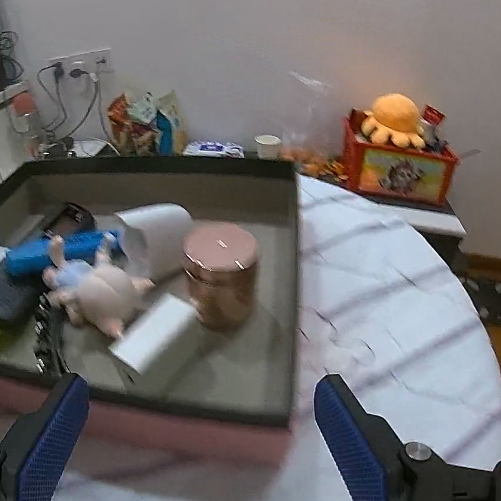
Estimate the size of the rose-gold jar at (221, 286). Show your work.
Actual size ≈ 6.9 cm
Opposite edges: (221, 222), (221, 330)
Size in pixels = 330 − 222 = 108 px
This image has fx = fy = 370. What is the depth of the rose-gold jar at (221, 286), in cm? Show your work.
Depth = focal length × actual size ÷ size in pixels = 370 × 6.9 ÷ 108 = 23.6 cm
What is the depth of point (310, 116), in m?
0.960
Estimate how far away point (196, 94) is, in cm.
108.8
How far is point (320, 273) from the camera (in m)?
0.275
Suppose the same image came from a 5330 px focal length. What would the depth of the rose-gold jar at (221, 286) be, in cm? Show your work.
Depth = focal length × actual size ÷ size in pixels = 5330 × 6.9 ÷ 108 = 340.5 cm
